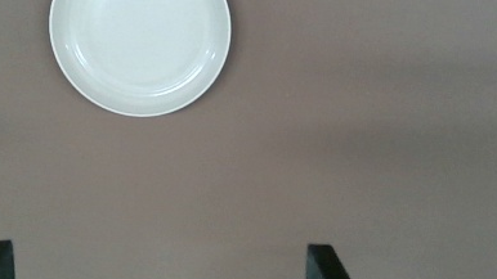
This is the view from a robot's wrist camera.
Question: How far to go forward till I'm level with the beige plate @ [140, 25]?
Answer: 41.1 cm

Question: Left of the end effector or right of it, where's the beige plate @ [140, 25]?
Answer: Left

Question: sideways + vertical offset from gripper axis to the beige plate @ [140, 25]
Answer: 4.9 cm left / 6.8 cm up

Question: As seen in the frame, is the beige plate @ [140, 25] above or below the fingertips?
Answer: Above

